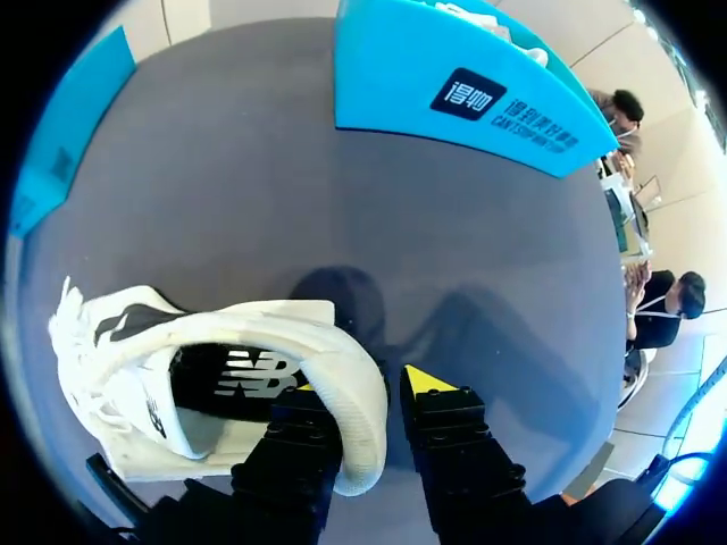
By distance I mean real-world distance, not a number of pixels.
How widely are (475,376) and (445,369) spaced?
0.036 metres

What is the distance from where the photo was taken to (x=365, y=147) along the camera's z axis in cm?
19.7

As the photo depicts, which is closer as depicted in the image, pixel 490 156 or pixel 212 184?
pixel 212 184

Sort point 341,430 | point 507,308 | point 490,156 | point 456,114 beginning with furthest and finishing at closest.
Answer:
point 490,156
point 507,308
point 456,114
point 341,430

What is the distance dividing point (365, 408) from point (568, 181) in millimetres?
476

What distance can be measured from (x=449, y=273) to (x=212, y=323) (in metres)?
0.180

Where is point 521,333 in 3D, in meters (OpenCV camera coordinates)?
(0.154, 0.058, 0.221)

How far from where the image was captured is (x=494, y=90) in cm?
13.9

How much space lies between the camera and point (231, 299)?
0.495 ft

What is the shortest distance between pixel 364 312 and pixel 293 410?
0.349 feet

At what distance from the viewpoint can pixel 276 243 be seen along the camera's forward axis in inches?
6.53

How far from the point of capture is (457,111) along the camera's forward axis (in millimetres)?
174

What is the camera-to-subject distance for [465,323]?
7.92 inches

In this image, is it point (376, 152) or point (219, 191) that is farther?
point (376, 152)

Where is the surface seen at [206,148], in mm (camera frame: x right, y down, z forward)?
(-161, -122, 154)

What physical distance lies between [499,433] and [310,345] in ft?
0.803

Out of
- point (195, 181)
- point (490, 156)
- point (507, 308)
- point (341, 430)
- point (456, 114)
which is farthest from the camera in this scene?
point (490, 156)

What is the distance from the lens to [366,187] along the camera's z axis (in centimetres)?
19.1

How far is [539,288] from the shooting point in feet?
0.779

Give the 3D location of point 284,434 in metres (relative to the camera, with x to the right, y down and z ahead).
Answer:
(-0.033, 0.053, 0.065)

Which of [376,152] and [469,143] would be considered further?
[469,143]

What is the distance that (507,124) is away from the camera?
185 millimetres

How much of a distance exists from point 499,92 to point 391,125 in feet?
0.356
